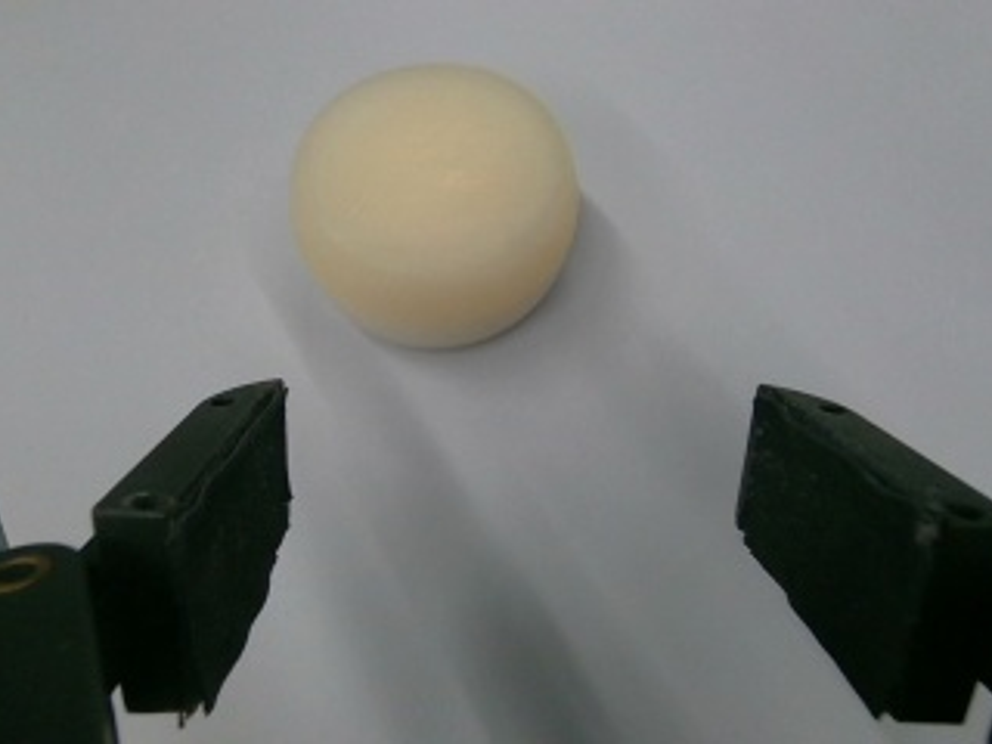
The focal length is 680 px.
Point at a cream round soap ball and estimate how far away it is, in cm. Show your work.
Position in the image: (438, 196)
Opposite edges: (292, 206), (578, 206)
Size in pixels = 578 − 292 = 286 px
Actual size ≈ 6.4 cm
Distance = focal length × actual size ÷ size in pixels = 680 × 6.4 ÷ 286 = 15.2 cm
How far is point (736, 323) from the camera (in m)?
0.168
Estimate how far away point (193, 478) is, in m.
0.072
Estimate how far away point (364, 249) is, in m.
0.142
